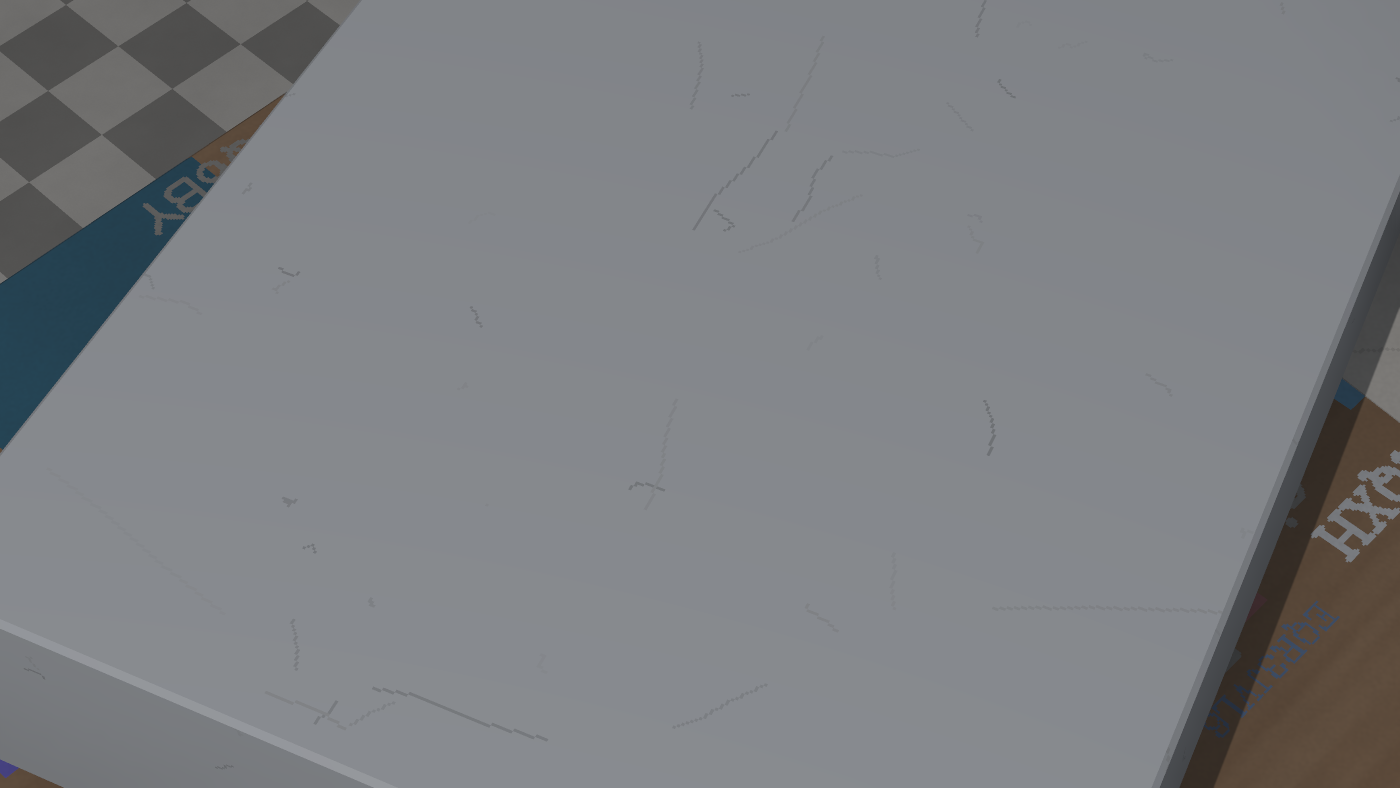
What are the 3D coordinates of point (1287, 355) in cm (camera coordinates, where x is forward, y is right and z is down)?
(32.6, 7.6, -0.5)

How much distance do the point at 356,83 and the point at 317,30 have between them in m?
1.251

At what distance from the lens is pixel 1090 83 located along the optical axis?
357 millimetres

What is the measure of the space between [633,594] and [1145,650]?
0.202ft

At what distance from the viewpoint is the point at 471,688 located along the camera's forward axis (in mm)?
297

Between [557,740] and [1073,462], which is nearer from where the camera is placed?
[557,740]

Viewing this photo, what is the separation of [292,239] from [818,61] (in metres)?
0.080

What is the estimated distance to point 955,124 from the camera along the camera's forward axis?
35.3cm

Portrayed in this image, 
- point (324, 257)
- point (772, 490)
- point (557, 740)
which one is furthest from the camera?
point (324, 257)

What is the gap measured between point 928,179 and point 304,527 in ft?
0.325

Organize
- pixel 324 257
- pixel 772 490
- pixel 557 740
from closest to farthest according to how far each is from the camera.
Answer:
pixel 557 740
pixel 772 490
pixel 324 257

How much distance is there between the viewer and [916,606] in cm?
30.3

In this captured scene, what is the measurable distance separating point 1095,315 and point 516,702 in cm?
9.4

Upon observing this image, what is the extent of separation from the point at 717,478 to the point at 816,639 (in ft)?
0.087

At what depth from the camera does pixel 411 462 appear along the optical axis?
317 millimetres

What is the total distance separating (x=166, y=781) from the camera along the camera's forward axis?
0.317m

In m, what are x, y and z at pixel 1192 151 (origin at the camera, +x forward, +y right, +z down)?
(0.349, 0.068, -0.034)

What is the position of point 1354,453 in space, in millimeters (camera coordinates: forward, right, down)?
(368, 96, 9)

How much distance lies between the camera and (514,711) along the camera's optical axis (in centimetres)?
29.5

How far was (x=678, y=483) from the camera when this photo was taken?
31.5 cm

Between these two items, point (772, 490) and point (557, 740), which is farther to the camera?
point (772, 490)

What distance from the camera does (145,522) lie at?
0.312 m
